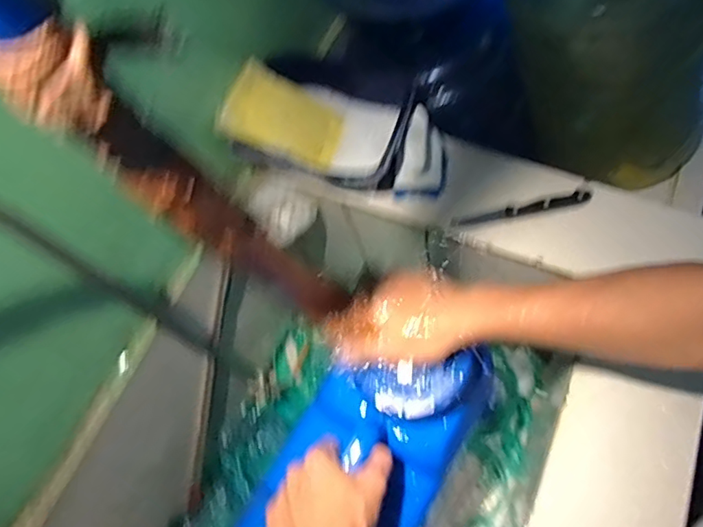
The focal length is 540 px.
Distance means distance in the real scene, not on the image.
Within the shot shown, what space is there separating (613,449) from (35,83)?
57.2 cm

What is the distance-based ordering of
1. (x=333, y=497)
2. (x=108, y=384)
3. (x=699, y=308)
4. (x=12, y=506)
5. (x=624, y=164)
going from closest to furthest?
(x=699, y=308)
(x=333, y=497)
(x=12, y=506)
(x=108, y=384)
(x=624, y=164)

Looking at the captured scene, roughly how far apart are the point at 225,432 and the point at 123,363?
31.3cm

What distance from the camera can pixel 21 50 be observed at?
0.180m

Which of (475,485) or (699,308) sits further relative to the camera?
(475,485)

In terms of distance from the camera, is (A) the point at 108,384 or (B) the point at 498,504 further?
(B) the point at 498,504

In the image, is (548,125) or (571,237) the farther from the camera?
(548,125)

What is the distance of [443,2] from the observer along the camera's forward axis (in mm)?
632

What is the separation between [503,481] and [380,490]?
454 millimetres

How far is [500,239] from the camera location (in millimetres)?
644

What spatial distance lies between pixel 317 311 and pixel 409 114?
0.304 meters

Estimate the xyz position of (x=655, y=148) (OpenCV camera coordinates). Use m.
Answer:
(0.490, -0.185, 0.796)

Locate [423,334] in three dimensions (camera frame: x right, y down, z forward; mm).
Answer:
(66, 63, 474)

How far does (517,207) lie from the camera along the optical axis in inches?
25.52

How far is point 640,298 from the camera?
0.381 meters

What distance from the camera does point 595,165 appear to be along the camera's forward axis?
0.859 metres

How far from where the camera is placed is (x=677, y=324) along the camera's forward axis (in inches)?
14.45

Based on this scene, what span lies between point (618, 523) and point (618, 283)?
0.277 m

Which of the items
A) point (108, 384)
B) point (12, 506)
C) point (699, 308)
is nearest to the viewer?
point (699, 308)

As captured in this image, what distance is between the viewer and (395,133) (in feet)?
2.119

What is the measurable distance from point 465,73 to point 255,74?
0.344m

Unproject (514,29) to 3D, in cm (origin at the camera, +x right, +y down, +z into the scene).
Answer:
(21.6, -30.8, 67.8)

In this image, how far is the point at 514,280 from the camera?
2.260 feet
